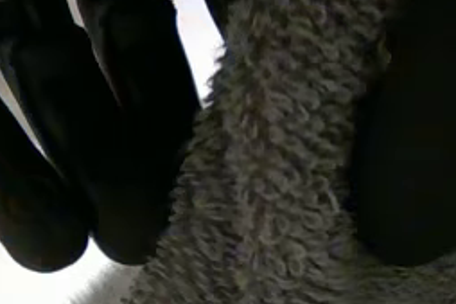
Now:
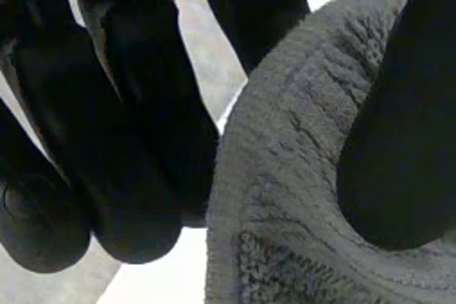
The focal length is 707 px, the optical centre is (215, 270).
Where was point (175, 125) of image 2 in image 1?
moved
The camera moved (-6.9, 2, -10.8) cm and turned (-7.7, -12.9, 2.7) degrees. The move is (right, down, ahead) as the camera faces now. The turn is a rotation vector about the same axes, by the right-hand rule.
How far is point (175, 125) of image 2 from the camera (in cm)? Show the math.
Same point in image 1: it moved, so can't triangulate
Depth by eye ~ 13.5 cm
